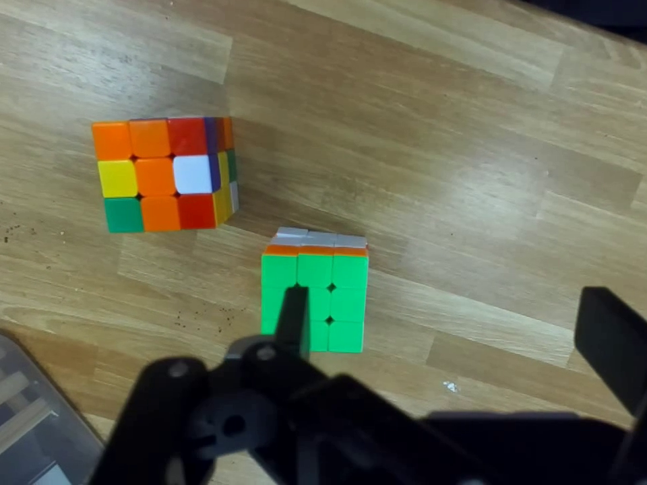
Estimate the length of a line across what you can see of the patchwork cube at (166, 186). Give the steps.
Real size ≈ 5.6 cm
Opposite edges: (162, 118), (169, 230)
Size in the image = √((169 - 162)² + (230 - 118)²) = 112 px
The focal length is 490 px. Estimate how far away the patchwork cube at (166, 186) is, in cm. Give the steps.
Distance from the camera = focal length × real size / size in the image = 490 × 5.6 / 112 = 24.5 cm
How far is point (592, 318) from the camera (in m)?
0.15
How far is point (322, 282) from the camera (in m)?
0.26
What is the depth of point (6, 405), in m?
0.31
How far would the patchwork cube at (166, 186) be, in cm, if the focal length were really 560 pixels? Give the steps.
Distance from the camera = focal length × real size / size in the image = 560 × 5.6 / 112 = 28.0 cm
